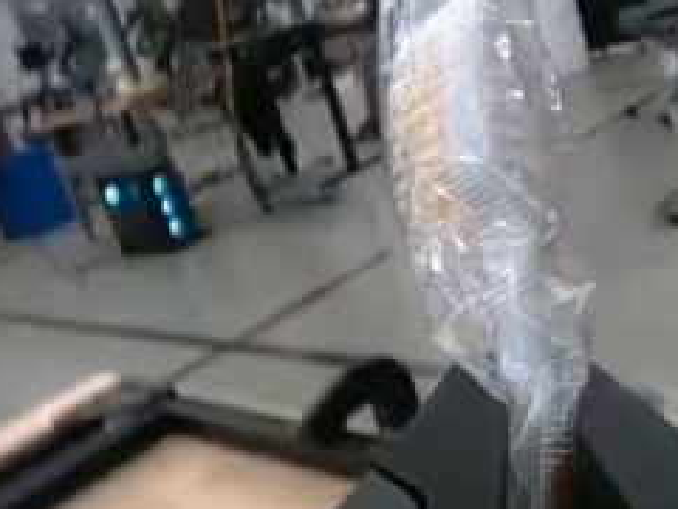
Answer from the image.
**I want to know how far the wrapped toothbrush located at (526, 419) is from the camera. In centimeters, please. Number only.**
8.8

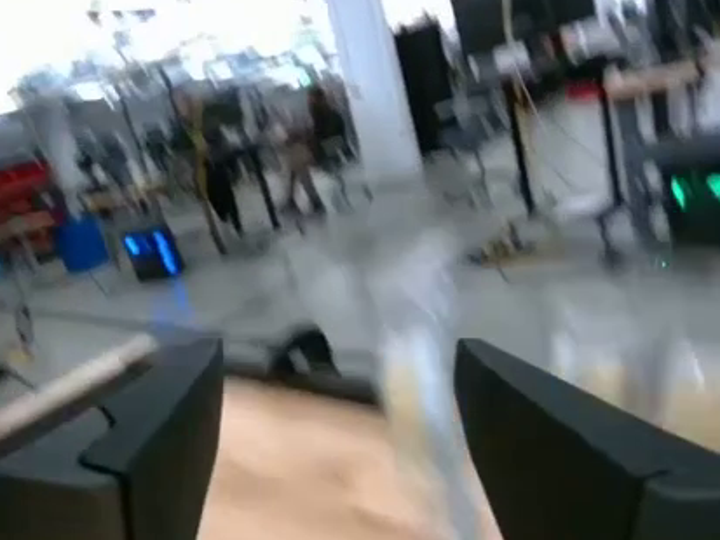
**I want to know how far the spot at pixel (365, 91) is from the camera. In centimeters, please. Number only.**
584.9

